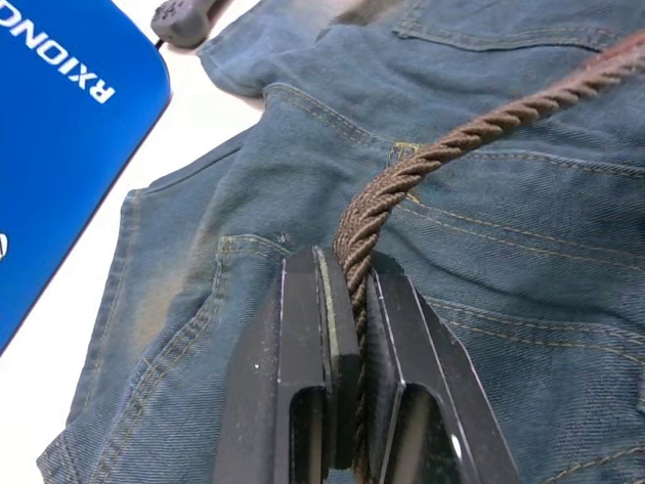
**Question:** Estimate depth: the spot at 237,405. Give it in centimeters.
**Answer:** Around 5.8 centimeters.

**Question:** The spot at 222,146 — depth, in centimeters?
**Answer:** Around 22.4 centimeters.

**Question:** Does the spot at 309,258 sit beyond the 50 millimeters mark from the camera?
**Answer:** Yes.

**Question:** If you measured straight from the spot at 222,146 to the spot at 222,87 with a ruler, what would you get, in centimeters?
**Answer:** Around 5.7 centimeters.

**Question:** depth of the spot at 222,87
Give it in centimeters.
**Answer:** Around 25.7 centimeters.

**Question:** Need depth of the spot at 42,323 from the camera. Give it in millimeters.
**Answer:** Around 226 millimeters.

